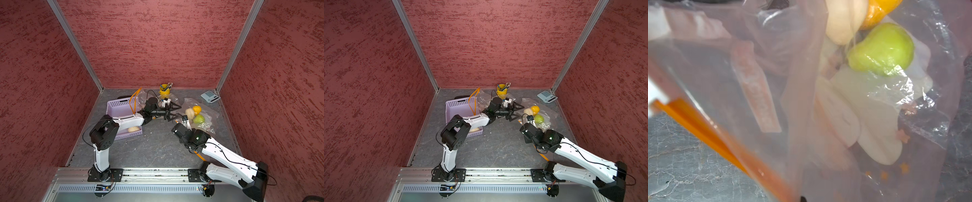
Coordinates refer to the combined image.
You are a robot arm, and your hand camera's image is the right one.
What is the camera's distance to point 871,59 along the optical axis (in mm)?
268

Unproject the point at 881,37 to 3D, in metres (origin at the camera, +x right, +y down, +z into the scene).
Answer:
(0.096, -0.080, 0.262)

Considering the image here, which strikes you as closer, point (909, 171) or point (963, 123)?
point (909, 171)

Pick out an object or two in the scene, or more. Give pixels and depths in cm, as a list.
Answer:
- pear [883,49]: 26.1 cm

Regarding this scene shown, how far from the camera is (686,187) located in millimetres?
217

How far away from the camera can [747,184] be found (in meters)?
0.24

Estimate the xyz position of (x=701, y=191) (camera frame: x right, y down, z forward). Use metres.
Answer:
(-0.137, 0.107, 0.220)

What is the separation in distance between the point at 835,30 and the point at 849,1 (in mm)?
38

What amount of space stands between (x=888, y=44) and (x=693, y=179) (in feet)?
0.99

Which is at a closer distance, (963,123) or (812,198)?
(812,198)

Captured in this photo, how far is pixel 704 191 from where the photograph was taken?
22.1 cm

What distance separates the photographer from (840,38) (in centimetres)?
27.4

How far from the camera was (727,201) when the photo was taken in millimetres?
226

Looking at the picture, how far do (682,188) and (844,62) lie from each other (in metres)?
0.27

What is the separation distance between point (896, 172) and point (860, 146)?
71mm

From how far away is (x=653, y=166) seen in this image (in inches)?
8.37

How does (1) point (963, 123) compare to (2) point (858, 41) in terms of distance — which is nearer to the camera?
(2) point (858, 41)

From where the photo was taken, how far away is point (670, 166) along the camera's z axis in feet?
0.71
